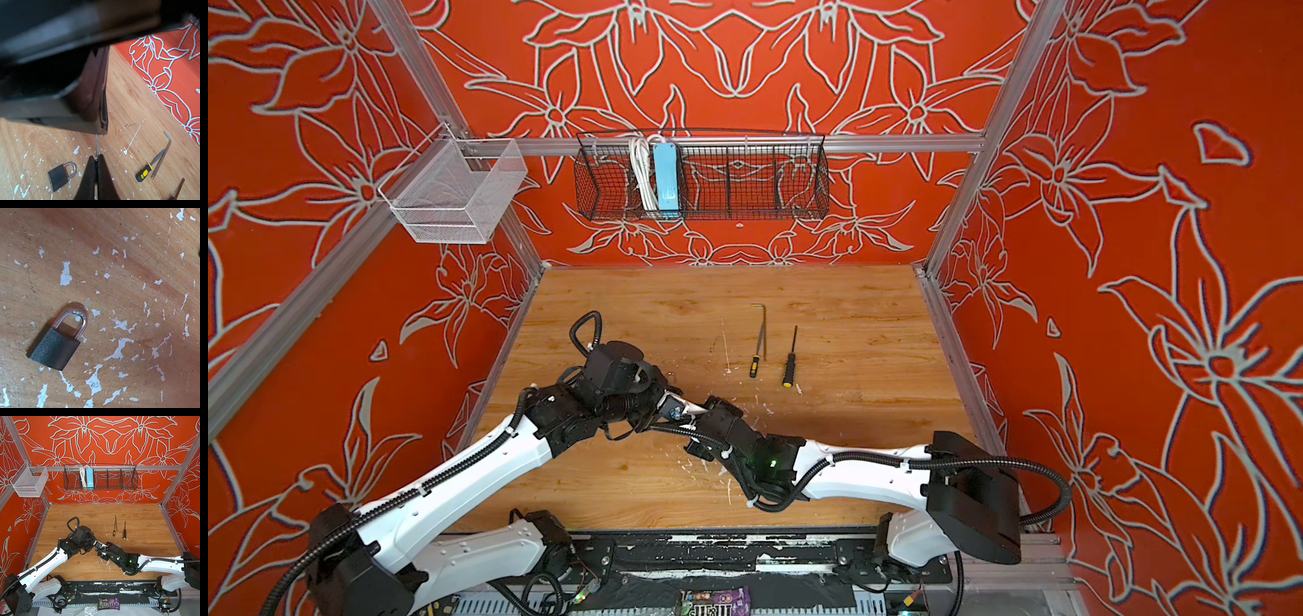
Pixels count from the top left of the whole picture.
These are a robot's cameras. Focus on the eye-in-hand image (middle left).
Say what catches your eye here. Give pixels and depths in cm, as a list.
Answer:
- shut black padlock [54, 346]: 23.6 cm

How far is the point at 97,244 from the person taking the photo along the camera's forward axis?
240mm

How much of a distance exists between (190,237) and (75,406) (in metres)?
0.218

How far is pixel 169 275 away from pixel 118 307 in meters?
0.073

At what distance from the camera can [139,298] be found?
27.7cm

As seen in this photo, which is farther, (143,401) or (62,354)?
(143,401)

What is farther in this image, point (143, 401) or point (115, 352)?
point (143, 401)

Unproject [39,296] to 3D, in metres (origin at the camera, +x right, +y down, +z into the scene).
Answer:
(-0.045, -0.009, 0.233)

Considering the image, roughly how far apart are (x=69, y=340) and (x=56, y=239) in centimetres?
8.1

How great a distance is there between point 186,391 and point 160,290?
169mm

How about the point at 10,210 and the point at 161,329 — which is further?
the point at 161,329

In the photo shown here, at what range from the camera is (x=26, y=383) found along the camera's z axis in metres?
0.248

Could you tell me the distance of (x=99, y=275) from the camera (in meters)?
0.250

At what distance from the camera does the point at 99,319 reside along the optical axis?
262 mm

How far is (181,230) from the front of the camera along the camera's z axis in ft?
0.911

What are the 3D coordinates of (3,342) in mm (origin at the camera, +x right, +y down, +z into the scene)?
(-69, 25, 231)

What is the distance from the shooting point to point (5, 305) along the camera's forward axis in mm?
225

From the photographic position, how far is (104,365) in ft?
0.914
